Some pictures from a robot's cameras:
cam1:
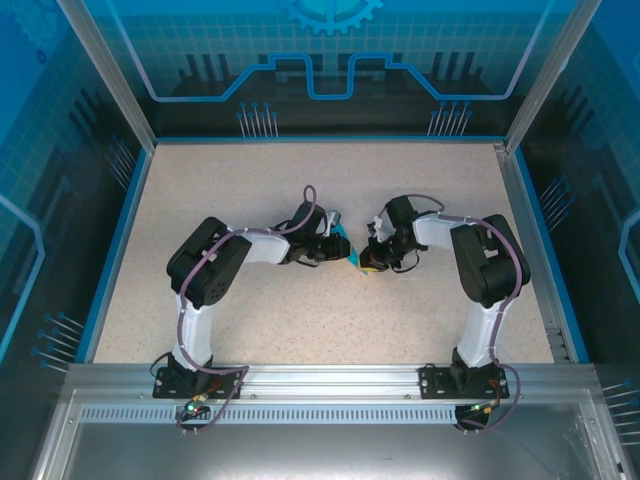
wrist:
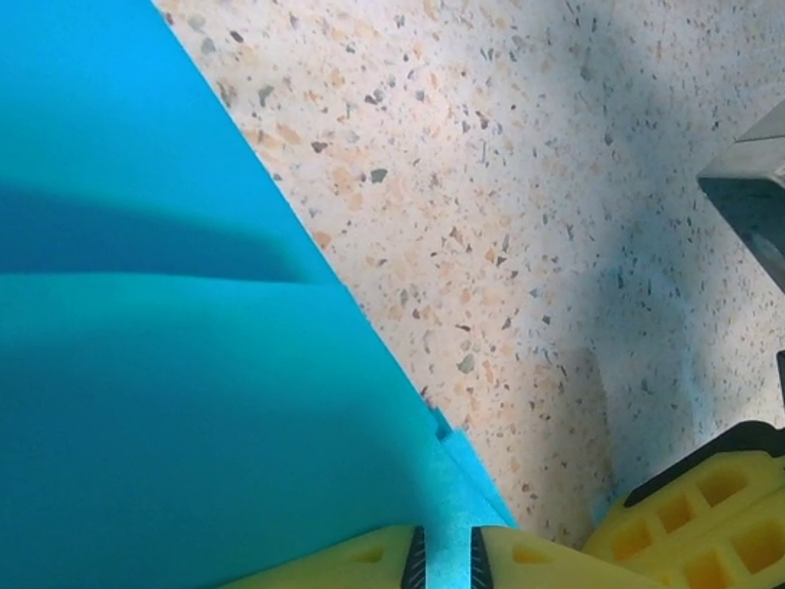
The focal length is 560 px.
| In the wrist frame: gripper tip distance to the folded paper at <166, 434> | 48 mm |
